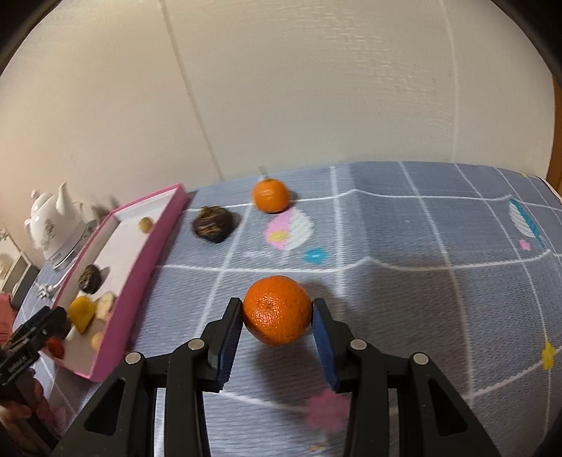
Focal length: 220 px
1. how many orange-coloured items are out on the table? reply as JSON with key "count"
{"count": 2}
2. Estimate the camera's range to the mandarin at <277, 316>.
approx. 10.2 cm
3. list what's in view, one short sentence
Two orange fruits and a dark fruit on a grey patterned cloth, a pink and white box with several fruits in it, a white teapot-like object, and black gripper parts.
4. Need depth of the box at <140, 281> from the camera.
approx. 19.1 cm
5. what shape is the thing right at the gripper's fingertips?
round, like a ball
